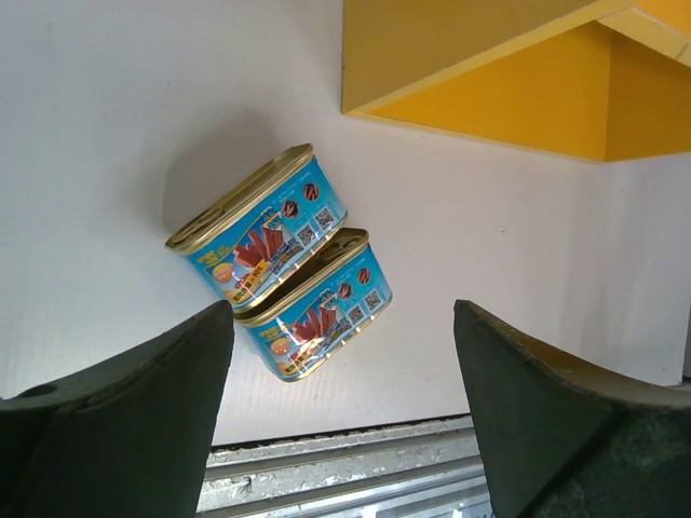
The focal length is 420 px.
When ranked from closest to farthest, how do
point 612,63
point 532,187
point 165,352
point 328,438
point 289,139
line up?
point 165,352
point 289,139
point 328,438
point 532,187
point 612,63

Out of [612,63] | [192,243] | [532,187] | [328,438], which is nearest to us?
[192,243]

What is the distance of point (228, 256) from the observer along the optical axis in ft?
0.727

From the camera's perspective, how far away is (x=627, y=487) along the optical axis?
62 mm

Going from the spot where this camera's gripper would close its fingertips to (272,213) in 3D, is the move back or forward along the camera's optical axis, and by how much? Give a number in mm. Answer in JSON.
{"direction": "forward", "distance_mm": 82}

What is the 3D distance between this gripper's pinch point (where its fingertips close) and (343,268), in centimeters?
11.0

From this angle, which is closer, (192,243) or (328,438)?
(192,243)

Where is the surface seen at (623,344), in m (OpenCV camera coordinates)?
(0.357, 0.111, 0.540)

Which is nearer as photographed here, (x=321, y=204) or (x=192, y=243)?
(x=192, y=243)

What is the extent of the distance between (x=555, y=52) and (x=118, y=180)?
1.367 ft

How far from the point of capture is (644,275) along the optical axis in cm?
55.7

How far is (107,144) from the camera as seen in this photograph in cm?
23.5

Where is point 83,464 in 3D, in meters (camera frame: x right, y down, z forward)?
(-0.041, 0.032, 0.064)

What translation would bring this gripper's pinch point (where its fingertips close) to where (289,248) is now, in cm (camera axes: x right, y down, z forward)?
(-3.1, -2.5, 9.0)

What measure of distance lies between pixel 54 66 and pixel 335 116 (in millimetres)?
170

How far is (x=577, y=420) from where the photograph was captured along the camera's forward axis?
0.231 feet

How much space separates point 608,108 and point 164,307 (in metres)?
0.496

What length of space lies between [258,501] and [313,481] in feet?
0.141

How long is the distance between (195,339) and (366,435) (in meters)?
0.265

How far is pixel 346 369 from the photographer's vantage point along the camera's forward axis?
0.326 m

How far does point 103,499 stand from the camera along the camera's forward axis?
7.2 centimetres

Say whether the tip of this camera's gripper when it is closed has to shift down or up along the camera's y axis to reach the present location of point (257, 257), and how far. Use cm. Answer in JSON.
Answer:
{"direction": "up", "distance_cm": 2.0}

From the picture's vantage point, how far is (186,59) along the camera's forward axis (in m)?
0.252

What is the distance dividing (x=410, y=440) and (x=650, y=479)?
1.094 feet

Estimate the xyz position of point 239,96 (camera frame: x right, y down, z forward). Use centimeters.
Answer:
(-7.1, -10.5, 27.0)

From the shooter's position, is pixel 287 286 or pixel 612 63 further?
pixel 612 63

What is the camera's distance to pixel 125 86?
0.777ft
